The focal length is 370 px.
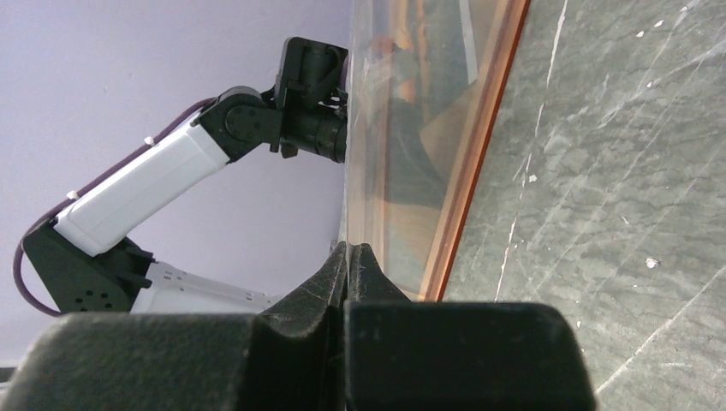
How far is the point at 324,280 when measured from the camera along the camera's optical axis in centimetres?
10.0

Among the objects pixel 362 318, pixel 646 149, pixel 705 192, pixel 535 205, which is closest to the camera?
pixel 362 318

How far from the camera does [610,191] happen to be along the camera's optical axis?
0.815 feet

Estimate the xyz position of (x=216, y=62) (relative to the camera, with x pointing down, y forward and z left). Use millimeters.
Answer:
(-262, 682, 284)

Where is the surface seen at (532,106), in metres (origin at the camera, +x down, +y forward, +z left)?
(-0.084, 0.319, -0.140)

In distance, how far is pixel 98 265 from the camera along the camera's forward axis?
1.283 feet

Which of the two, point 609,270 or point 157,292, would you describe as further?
point 157,292

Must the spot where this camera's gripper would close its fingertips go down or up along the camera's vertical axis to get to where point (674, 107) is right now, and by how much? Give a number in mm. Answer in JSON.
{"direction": "up", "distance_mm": 75}

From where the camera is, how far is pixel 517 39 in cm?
33.9

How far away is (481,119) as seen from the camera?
14.65 inches

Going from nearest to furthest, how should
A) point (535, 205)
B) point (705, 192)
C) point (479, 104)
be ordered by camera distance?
point (705, 192) < point (535, 205) < point (479, 104)

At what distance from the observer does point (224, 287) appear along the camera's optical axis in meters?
0.50

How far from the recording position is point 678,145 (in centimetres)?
21.2

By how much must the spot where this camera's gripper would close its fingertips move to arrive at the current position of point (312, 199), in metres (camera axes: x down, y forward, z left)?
(-0.027, 0.662, 0.120)

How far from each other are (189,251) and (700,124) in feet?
2.60

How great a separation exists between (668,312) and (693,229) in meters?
0.05

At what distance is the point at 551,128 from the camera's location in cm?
29.8

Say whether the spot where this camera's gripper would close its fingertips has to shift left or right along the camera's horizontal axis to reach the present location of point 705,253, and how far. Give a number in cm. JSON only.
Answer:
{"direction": "right", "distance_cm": 18.6}

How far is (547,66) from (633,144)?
0.344 feet

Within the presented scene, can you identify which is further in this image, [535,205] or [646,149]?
[535,205]

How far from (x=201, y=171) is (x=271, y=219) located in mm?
410

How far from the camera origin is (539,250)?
301mm

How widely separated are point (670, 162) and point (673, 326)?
0.310 feet

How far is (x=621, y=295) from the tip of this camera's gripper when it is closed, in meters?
0.19

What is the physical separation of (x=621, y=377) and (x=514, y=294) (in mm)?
102

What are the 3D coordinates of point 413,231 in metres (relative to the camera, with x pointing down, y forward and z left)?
(0.034, 0.460, -0.054)

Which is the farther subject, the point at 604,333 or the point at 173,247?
the point at 173,247
